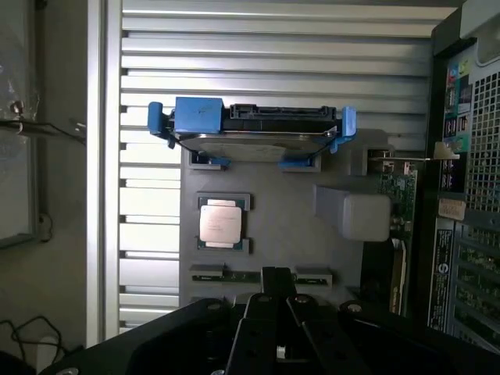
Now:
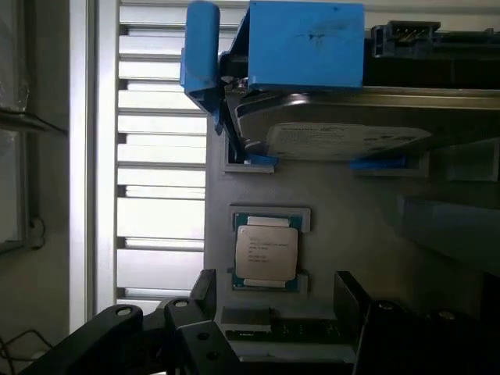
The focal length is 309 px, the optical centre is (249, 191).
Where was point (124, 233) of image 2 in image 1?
[125, 213]
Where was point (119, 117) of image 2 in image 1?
[121, 131]
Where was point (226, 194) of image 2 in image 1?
[195, 184]
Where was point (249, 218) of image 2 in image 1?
[209, 200]
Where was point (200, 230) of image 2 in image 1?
[177, 210]
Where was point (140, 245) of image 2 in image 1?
[136, 222]
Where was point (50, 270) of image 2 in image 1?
[57, 261]
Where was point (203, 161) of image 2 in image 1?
[179, 162]
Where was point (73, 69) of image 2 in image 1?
[90, 99]
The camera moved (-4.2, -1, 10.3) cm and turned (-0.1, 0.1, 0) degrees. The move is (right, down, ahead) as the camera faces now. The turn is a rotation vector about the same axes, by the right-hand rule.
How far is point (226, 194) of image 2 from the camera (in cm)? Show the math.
Same point in image 1: (195, 184)
Lens distortion: small
Corrected for the turn = (195, 184) rotated by (0.1, -0.1, 0) degrees = (194, 183)
Parallax in x = 194 - 226 = -32 px
Pixels from centre = 194 - 249 = -55 px
Depth = (focal length * move right - pixels from centre * move ahead) / parallax = (309 * (-4.2) - (-55) * 10.3) / (-32) = (-1297.8 - (-566.5)) / (-32) = -731.3 / (-32) = 22.9 cm
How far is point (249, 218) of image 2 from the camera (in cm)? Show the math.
Same point in image 1: (209, 200)
Lens distortion: small
Corrected for the turn = (209, 200) rotated by (0.1, -0.1, 0) degrees = (208, 199)
Parallax in x = 208 - 249 = -41 px
Pixels from centre = 208 - 249 = -41 px
Depth = (focal length * move right - pixels from centre * move ahead) / parallax = (309 * (-4.2) - (-41) * 10.3) / (-41) = (-1297.8 - (-422.3)) / (-41) = -875.5 / (-41) = 21.4 cm
